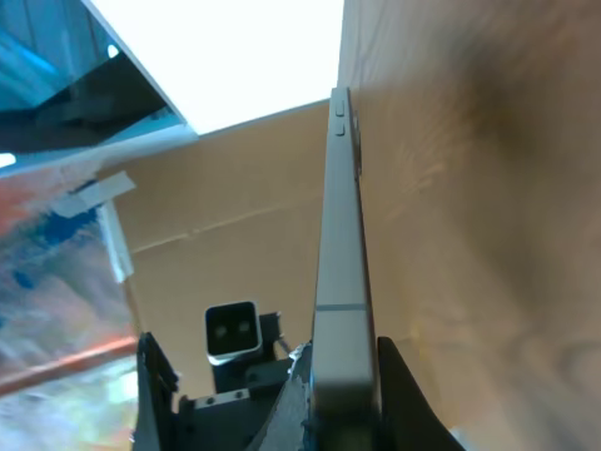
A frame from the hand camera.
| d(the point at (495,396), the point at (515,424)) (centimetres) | 4 |
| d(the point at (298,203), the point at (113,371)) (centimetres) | 54 |
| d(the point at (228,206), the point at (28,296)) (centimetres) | 46 |
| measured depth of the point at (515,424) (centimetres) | 47 |
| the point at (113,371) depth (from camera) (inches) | 35 |
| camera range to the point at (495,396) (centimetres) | 51 |
